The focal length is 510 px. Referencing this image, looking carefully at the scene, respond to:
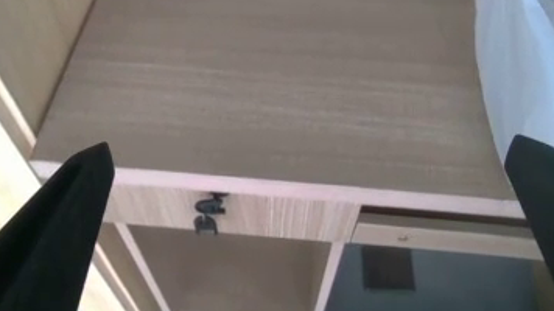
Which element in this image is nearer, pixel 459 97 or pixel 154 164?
pixel 154 164

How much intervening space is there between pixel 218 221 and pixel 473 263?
81.6 cm

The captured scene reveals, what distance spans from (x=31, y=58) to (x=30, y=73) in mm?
14

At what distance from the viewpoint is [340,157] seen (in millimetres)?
462

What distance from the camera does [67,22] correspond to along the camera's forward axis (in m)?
0.521

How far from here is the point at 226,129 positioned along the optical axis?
47.6 centimetres

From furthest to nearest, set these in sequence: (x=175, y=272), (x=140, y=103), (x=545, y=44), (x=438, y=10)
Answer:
(x=175, y=272)
(x=438, y=10)
(x=140, y=103)
(x=545, y=44)

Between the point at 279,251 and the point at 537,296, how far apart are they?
0.564 m

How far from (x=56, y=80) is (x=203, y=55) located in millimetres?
147

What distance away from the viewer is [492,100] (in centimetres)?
47.6

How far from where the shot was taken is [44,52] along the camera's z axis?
479 mm

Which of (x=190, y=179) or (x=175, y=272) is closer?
(x=190, y=179)

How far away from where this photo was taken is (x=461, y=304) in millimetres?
1099

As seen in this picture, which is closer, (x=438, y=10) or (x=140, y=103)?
(x=140, y=103)

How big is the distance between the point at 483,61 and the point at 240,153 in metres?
0.253

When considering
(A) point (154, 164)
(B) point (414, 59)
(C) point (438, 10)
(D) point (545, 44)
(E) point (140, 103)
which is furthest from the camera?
(C) point (438, 10)

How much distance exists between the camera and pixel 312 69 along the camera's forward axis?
52.6 cm

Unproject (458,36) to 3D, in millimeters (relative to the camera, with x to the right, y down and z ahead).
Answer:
(195, -128, 566)

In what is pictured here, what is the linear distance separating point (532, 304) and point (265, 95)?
35.61 inches

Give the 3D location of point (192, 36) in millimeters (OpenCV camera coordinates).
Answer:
(-90, -125, 546)

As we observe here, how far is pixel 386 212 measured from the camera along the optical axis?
53.2 cm

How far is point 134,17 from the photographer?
1.840 feet

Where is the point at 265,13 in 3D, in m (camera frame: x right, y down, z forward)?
(-0.013, -0.156, 0.573)
